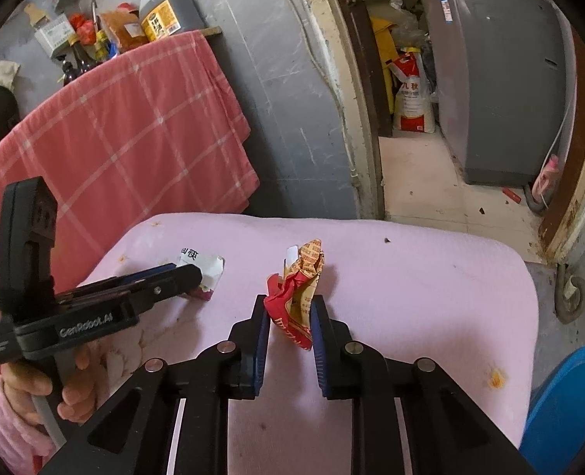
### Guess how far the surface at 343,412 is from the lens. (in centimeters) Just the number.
8.6

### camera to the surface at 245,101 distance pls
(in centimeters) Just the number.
50.8

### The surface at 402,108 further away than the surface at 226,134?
Yes.

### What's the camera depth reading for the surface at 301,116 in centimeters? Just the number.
50.1

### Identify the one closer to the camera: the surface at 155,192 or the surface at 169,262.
surface at 169,262

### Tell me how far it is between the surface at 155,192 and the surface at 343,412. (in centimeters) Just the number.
38.9

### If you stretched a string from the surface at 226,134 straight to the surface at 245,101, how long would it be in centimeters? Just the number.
13.1

